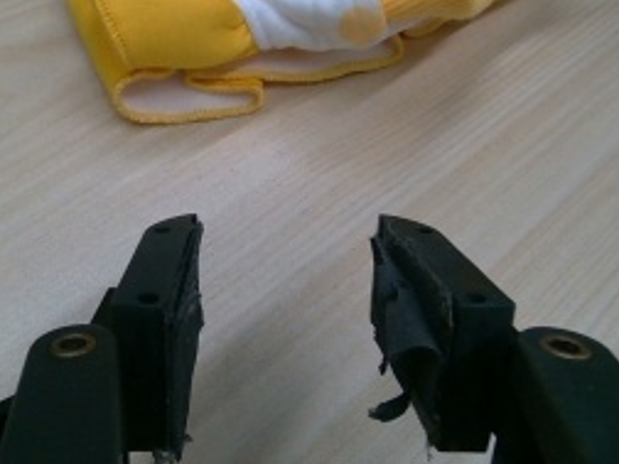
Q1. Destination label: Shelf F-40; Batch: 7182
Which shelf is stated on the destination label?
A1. Shelf F-40.

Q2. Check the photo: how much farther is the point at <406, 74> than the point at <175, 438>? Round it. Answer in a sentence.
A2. I'd say 11cm.

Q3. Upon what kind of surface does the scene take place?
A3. A pale wood-grain surface.

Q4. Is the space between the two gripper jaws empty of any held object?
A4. Yes, the gripper is not holding any object between its jaws.

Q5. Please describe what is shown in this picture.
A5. The picture shows the two dark jaws of a gripper, one with torn covering material, in front of a yellow and white piece of fabric on a pale wood-grain surface.

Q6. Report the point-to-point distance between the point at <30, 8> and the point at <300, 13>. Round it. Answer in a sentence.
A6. I get 9cm.

